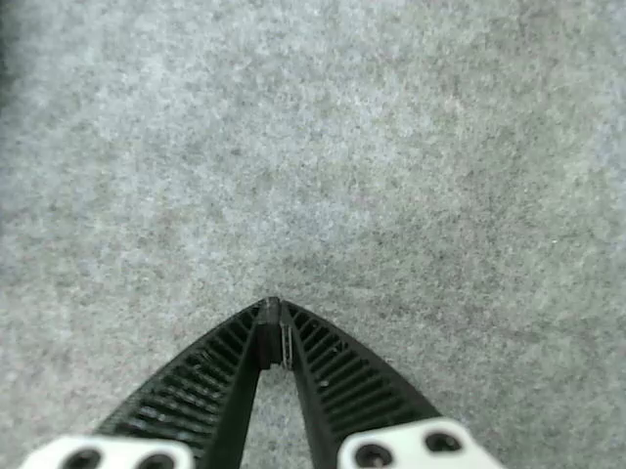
**Give me the range from the camera to the surface at [615, 380].
a: 0.13 m
b: 0.07 m**
a: 0.13 m

**Give me the range from the camera to the surface at [416, 234].
a: 0.13 m
b: 0.08 m**
a: 0.13 m

**Give me the range from the camera to the surface at [278, 413].
a: 0.13 m
b: 0.04 m
c: 0.02 m
d: 0.07 m**
a: 0.13 m

**Give me the range from the camera to the surface at [211, 295].
a: 0.23 m
b: 0.07 m
c: 0.12 m
d: 0.42 m**
c: 0.12 m

**Give me the range from the camera to the surface at [284, 226].
a: 0.12 m
b: 0.18 m**
a: 0.12 m

**Give me the range from the camera to the surface at [267, 25].
a: 0.12 m
b: 0.26 m**
a: 0.12 m

**What is the distance between the surface at [284, 226] and the surface at [416, 234], measured point to point?
a: 0.13 m
b: 0.07 m
c: 0.24 m
d: 0.04 m**
d: 0.04 m

**Let me know the depth of the surface at [354, 313].
a: 0.13 m
b: 0.22 m**
a: 0.13 m

